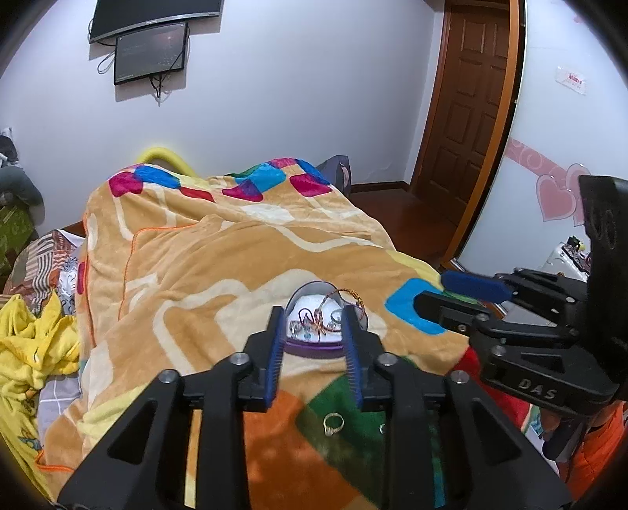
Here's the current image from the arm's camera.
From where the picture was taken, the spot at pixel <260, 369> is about 3.0in away.
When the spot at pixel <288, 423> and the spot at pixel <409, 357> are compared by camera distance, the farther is the spot at pixel <409, 357>.
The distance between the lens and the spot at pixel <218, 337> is 10.0in.
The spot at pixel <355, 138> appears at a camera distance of 65.5in.
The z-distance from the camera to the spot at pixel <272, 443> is 6.1in.
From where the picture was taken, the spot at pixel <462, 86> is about 50.4in away.
